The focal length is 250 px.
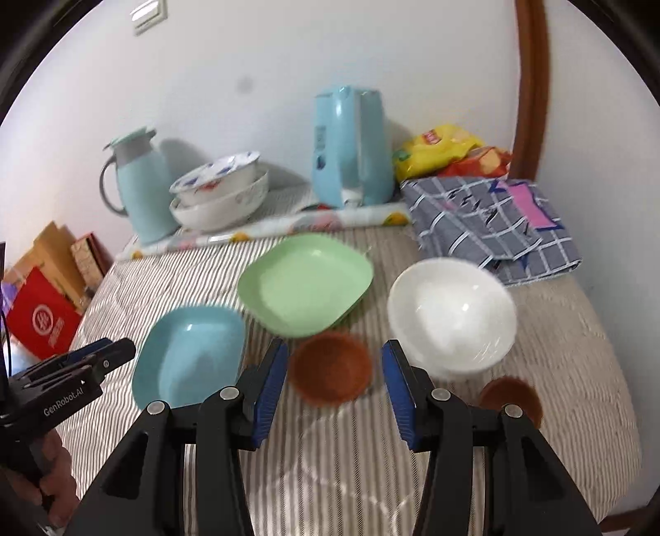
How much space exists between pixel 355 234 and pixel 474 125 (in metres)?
0.400

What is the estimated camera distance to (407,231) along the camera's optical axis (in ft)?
1.217

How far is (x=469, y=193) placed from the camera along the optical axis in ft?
1.054

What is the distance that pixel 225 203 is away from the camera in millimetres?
350

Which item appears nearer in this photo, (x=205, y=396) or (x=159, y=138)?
(x=205, y=396)

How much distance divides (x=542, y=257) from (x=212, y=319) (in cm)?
45.3

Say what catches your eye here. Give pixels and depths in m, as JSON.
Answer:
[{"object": "larger brown bowl", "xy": [330, 367], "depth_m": 0.231}, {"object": "small brown bowl", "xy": [512, 396], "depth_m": 0.172}, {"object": "glossy green plate", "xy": [303, 285], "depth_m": 0.317}, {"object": "deep white bowl", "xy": [452, 313], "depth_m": 0.241}]

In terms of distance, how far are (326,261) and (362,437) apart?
21.8 cm

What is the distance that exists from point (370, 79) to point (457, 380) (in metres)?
0.513

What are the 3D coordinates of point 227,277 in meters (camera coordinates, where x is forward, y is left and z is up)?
(0.342, 0.155, 0.005)

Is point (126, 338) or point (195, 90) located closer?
point (126, 338)

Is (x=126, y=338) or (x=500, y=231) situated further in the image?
(x=500, y=231)

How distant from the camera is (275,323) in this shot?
275 mm

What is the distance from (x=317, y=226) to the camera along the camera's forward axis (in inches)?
14.77

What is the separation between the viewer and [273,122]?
429mm

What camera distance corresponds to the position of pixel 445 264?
0.787ft

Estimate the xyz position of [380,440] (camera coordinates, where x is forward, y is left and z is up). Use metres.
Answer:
(0.184, -0.039, -0.136)

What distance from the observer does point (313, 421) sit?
0.201m
